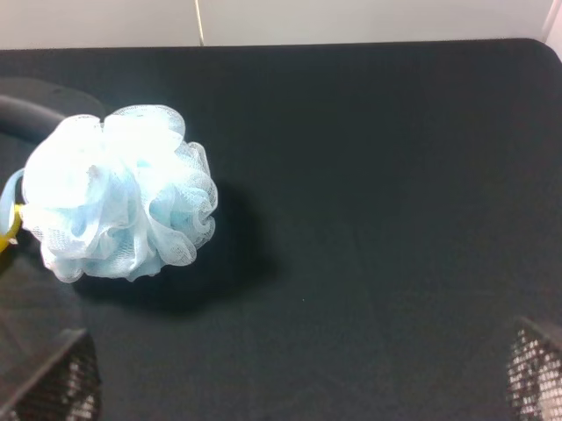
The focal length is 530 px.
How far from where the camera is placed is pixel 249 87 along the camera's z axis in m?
0.576

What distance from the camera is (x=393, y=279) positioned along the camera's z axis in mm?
415

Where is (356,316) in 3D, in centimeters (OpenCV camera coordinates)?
(5.4, 7.7, 39.3)

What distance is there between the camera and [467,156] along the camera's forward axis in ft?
1.662

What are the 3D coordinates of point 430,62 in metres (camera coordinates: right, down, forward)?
(0.167, -0.168, 0.607)

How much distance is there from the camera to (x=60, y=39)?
631 mm

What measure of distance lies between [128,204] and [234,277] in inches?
3.88

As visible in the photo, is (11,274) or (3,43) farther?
(3,43)

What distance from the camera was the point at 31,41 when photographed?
2.060ft

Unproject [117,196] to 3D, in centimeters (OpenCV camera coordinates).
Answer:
(-11.5, -1.0, 37.1)

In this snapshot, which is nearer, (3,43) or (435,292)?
(435,292)

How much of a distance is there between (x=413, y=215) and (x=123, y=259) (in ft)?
0.784

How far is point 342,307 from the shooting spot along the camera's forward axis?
0.398 m

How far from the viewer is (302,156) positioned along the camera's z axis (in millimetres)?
505

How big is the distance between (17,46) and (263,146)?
33.5 cm

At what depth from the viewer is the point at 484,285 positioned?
41.2 cm

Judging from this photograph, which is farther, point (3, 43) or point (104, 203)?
point (3, 43)

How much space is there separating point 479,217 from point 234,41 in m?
0.360

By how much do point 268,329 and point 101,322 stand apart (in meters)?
0.121

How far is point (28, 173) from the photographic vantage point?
1.265 ft

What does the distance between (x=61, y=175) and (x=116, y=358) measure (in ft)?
0.430
